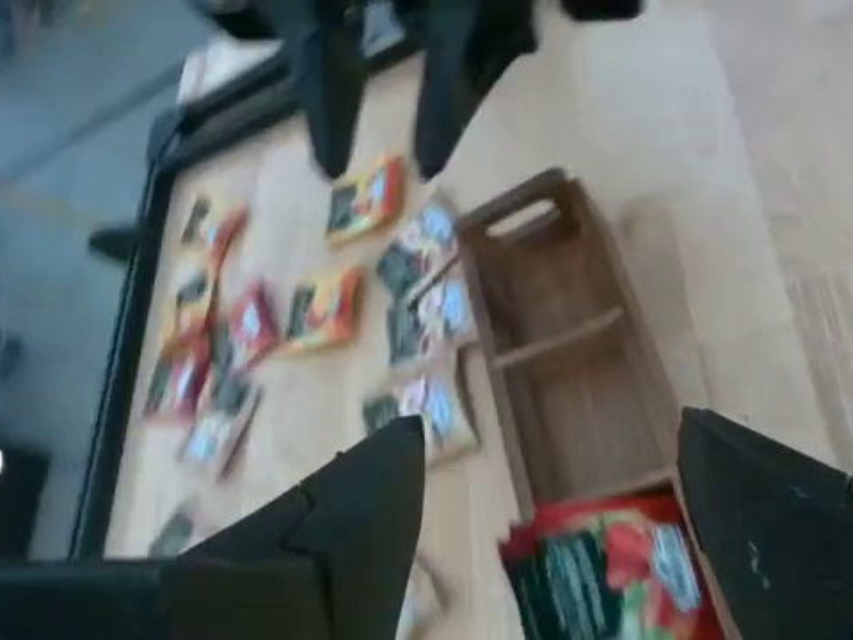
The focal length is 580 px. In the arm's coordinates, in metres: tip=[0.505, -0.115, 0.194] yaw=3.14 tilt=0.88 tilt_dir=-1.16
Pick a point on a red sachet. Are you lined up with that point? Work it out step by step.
Red sachet: at (605, 560)
Where the gripper would land, going straight down: (698, 522)
Gap right in the image ≈ -0.029 m
Gap up in the image ≈ -0.019 m
Image right, in the arm's axes = (cos(yaw), sin(yaw)) = (cos(3.14), sin(3.14)) = (-1.000, 0.002)
Image up, in the arm's axes = (-sin(yaw), cos(yaw)) = (-0.002, -1.000)
Move = gap right * image right + gap up * image up = -0.029 * (-1.000, 0.002) + (-0.019) * (-0.002, -1.000) = (0.029, 0.019) m
Goal = tip + move = (0.505, -0.115) + (0.029, 0.019) = (0.534, -0.096) m
Distance to move = sqrt(0.029^2 + 0.019^2) = 0.035 m
Lined up (within 0.02 m)? 0.035 >= 0.02, so no
